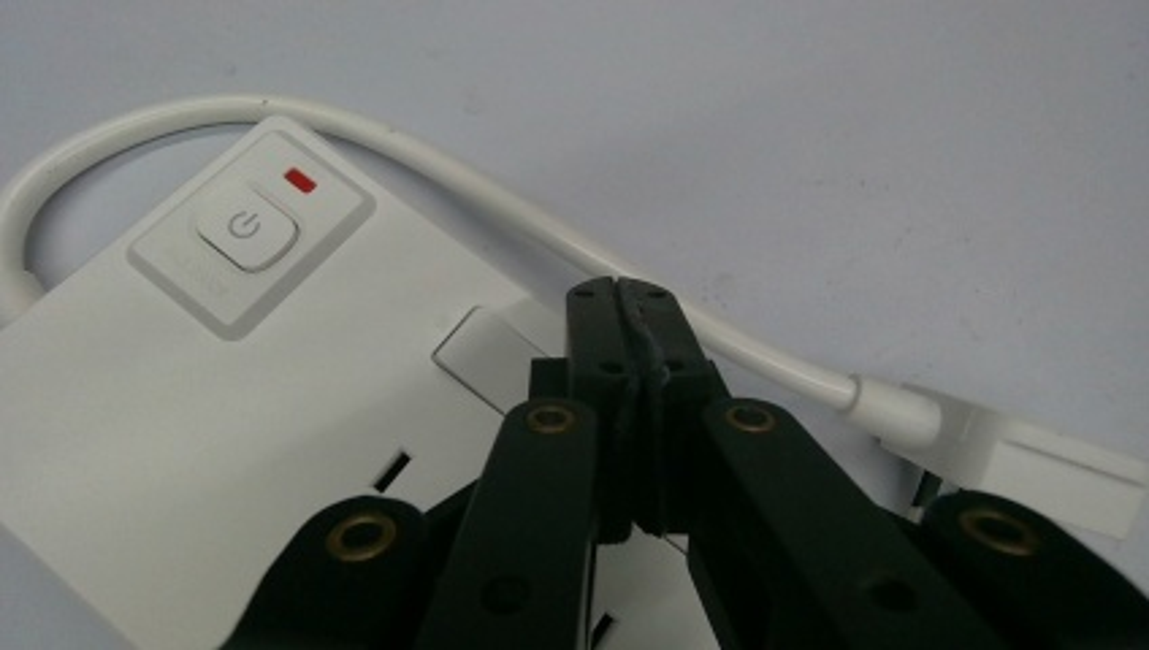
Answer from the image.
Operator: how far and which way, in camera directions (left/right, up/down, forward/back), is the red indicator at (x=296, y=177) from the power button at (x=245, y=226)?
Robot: Right 0.7 cm, then up 1.1 cm, then forward 0.5 cm.
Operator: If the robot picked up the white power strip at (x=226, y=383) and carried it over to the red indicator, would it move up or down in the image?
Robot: Up.
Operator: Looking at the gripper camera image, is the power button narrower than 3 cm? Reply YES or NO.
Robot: YES.
